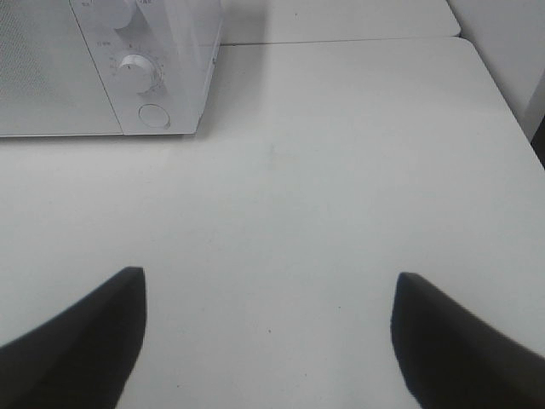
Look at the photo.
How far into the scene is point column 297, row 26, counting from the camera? 72.9 centimeters
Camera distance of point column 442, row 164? 49.7 centimeters
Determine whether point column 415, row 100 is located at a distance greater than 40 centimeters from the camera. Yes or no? yes
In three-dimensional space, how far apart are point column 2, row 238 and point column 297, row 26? 53.9 centimeters
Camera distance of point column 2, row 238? 46.1 centimeters
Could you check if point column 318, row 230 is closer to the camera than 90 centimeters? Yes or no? yes
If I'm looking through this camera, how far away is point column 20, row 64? 46.7 centimeters
